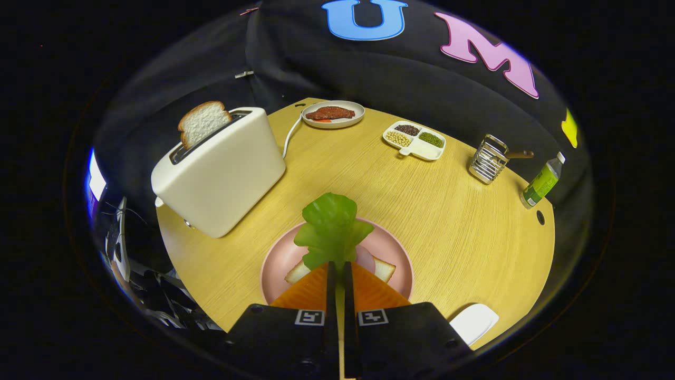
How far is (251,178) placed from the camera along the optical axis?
25.9 cm

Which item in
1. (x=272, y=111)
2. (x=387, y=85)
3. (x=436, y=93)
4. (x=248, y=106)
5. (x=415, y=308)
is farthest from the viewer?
(x=272, y=111)

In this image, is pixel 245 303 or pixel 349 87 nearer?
pixel 245 303

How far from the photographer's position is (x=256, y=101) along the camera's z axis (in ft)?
2.370

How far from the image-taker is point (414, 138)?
394 millimetres

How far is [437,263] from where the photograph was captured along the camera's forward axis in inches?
8.62

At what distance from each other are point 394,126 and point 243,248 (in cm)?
49.2

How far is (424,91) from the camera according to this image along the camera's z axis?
40.7 centimetres

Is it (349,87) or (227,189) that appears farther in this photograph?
(349,87)

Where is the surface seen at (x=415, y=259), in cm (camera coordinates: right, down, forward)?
(10.9, 10.7, 22.8)

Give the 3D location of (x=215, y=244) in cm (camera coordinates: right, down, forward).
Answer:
(-23.4, 10.2, 24.6)

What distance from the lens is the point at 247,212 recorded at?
11.19 inches

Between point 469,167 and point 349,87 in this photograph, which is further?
point 349,87

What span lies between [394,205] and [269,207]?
0.223m

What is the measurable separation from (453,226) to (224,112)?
45.9cm

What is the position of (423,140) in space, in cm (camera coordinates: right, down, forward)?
(21.2, -16.9, 39.4)

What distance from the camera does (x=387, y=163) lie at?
1.173ft

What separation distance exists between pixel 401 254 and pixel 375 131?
14.86 inches

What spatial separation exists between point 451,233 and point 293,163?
35.3cm

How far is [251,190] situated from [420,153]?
365mm

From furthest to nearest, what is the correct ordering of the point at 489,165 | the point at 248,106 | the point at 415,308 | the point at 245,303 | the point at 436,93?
1. the point at 248,106
2. the point at 436,93
3. the point at 489,165
4. the point at 245,303
5. the point at 415,308

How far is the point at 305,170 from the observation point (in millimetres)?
351

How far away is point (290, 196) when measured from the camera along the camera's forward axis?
0.310m
